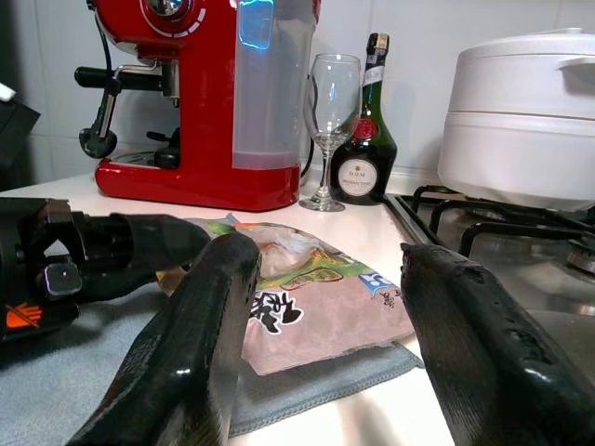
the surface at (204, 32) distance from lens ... 429 millimetres
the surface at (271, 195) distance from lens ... 491 millimetres
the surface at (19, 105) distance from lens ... 171 millimetres
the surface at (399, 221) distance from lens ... 500 millimetres
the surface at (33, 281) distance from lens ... 158 millimetres
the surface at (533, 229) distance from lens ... 324 millimetres
